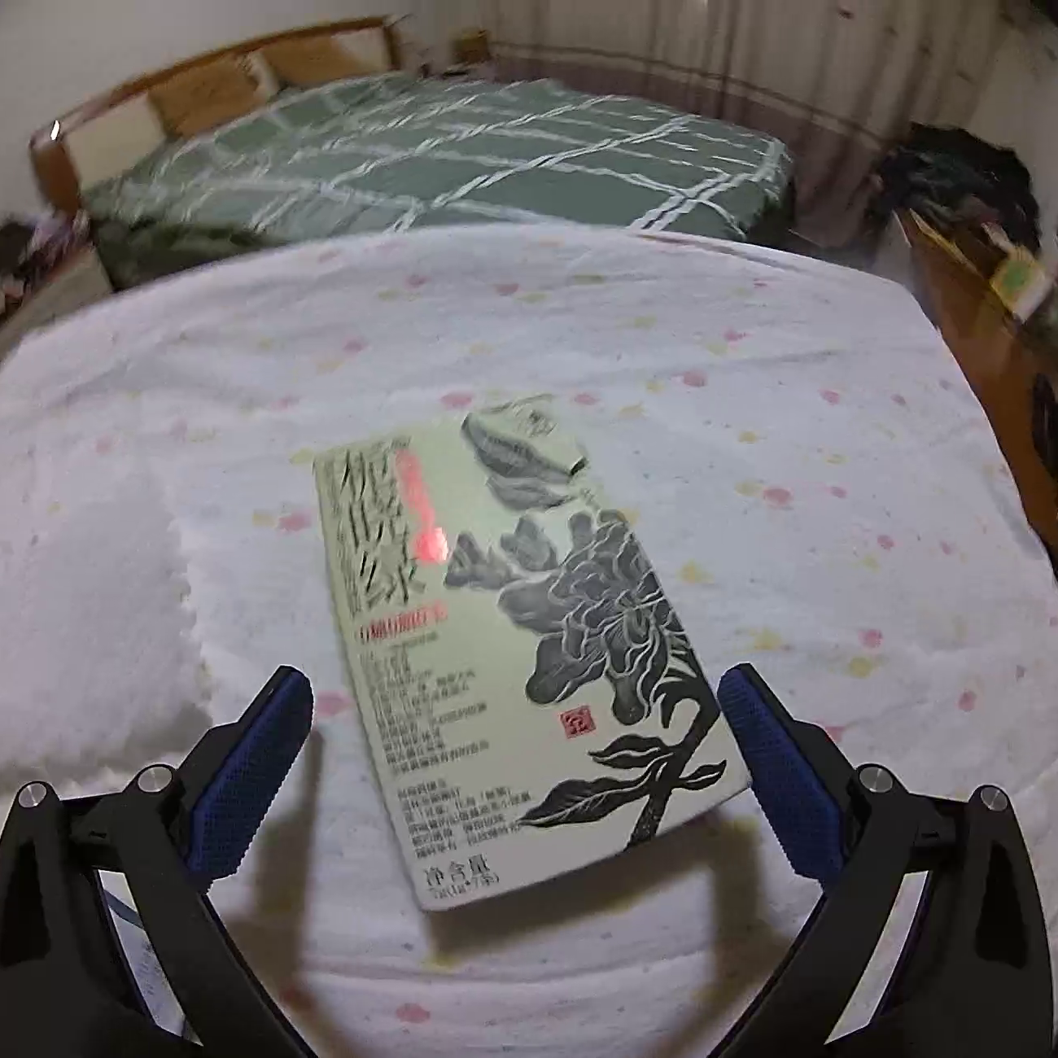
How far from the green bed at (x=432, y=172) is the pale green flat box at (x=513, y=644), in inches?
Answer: 39.0
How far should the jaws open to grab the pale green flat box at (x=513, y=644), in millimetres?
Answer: 69
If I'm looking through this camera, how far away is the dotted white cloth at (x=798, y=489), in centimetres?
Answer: 14.9
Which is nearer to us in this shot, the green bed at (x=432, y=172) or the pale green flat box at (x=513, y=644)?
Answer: pale green flat box
